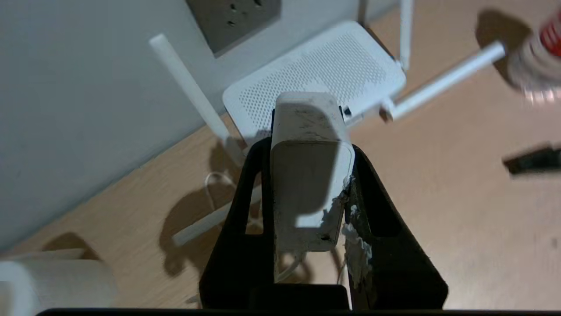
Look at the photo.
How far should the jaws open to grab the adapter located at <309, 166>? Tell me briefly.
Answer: I'd put it at 2.9 cm.
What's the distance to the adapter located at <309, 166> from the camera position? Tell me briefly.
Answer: Around 10.1 cm.
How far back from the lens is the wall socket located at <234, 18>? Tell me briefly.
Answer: About 26.4 cm from the camera.
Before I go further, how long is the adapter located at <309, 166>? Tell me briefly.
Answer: around 7.0 cm
